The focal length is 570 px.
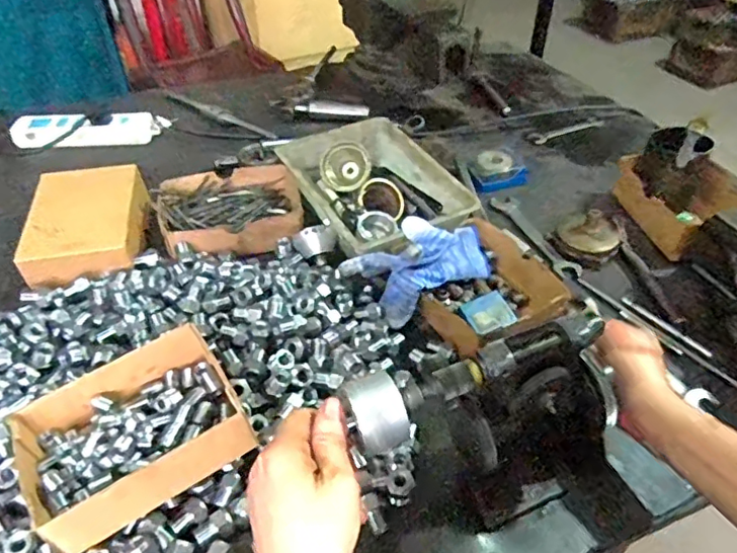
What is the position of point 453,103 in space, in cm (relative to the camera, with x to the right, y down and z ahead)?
(15.2, -31.1, 103.3)

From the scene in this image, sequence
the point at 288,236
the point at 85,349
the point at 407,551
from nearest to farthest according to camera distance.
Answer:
the point at 407,551
the point at 85,349
the point at 288,236

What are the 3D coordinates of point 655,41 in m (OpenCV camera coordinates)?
(1.164, -0.955, 2.313)

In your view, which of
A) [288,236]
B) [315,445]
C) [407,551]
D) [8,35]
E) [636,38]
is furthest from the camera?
[636,38]

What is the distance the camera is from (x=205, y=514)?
45.8 centimetres

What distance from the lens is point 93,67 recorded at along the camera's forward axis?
6.671ft

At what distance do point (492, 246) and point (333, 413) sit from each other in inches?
15.65

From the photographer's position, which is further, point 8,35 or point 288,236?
point 8,35

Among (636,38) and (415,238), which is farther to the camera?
(636,38)

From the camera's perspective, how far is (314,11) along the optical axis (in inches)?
87.41

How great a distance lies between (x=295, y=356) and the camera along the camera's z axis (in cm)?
55.6

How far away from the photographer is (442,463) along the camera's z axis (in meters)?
0.496

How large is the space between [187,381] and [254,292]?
14.6 cm

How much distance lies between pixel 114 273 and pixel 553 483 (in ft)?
1.632

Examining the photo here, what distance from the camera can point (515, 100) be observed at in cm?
101.4

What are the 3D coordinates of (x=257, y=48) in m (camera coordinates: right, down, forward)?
(-0.379, -0.781, 1.971)

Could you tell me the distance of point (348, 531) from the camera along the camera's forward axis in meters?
0.300

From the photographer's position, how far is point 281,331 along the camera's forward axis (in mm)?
569

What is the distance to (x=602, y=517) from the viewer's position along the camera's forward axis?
474 mm

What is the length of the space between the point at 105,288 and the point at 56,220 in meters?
0.125

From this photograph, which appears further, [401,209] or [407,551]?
[401,209]

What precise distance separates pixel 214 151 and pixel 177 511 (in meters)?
0.621

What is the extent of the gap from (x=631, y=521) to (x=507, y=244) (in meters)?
0.320
